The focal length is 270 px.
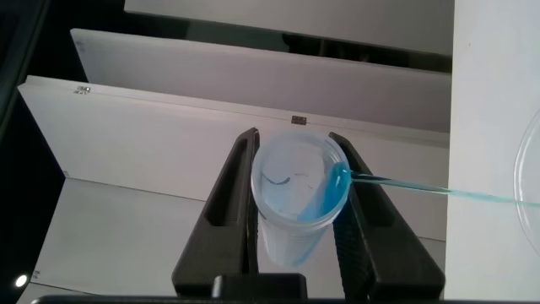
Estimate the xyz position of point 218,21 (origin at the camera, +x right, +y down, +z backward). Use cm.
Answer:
(-23.2, -65.1, -136.7)

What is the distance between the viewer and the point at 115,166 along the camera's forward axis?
1094 mm

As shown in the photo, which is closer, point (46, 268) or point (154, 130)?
point (154, 130)

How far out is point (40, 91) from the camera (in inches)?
35.62

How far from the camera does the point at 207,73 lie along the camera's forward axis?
3.362 feet

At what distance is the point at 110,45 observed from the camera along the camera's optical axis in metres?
1.02

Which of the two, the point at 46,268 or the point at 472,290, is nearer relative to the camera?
the point at 472,290

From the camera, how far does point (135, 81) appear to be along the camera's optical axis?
1096 mm

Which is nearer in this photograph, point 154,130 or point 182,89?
point 154,130

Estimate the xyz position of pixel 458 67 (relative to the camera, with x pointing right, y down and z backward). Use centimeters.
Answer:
(23.4, -10.0, -32.6)

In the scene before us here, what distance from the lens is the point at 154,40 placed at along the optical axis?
3.298 ft

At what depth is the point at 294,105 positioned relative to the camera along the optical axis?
1040 mm

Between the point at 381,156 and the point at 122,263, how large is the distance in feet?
3.49

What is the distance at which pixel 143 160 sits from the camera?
1.03 m

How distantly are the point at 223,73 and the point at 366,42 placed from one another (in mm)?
762

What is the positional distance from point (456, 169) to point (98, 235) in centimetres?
127.9

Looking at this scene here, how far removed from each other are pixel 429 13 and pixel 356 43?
365 mm
